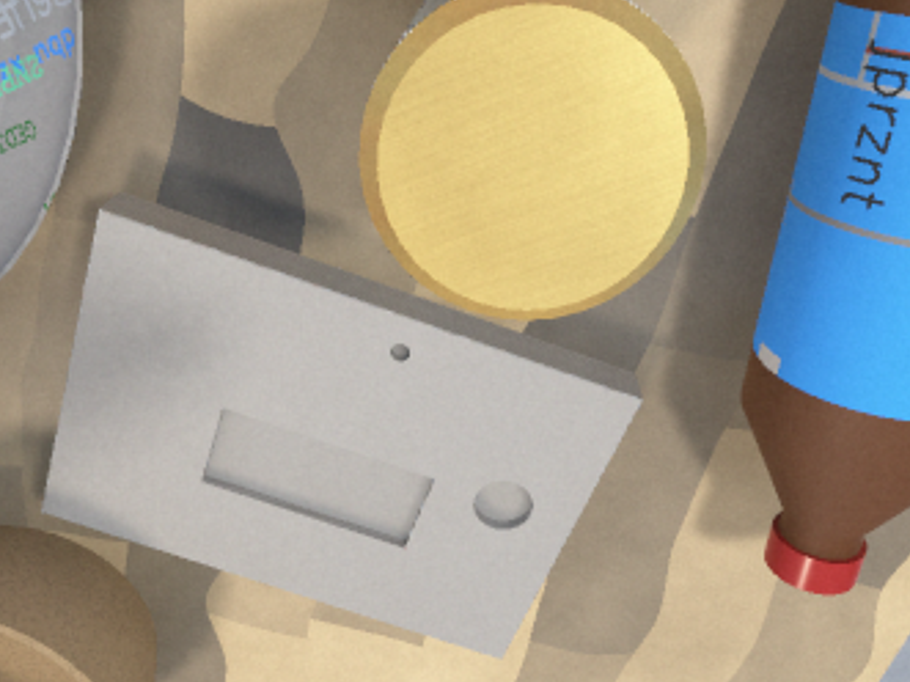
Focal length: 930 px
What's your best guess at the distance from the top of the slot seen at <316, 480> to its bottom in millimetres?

5 millimetres

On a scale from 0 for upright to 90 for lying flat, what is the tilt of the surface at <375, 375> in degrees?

90 deg

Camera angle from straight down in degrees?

26 deg

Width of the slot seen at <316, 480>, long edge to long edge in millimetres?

33 millimetres

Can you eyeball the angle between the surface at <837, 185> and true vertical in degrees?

27 deg

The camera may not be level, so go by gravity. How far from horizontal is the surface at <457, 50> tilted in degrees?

0 deg

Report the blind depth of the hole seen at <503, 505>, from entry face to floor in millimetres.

5 millimetres

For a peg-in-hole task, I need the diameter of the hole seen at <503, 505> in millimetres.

21 millimetres

